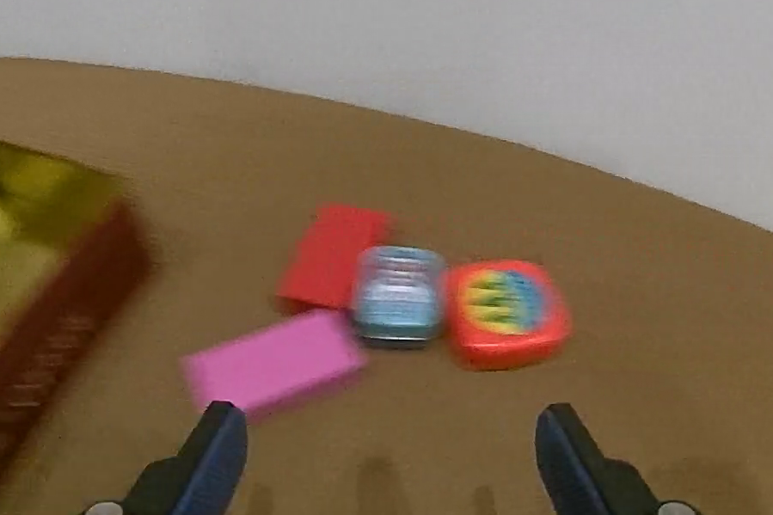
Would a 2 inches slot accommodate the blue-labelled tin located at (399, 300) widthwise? Yes
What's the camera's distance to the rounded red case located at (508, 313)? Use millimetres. That's 213 millimetres.
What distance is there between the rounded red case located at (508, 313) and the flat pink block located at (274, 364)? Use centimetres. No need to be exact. Just about 10 centimetres.
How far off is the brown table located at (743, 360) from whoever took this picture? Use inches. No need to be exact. I'd estimate 9 inches.
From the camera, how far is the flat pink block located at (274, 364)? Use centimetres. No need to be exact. Close to 20 centimetres.
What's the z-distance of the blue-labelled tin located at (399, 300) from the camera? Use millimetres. 209 millimetres or so.
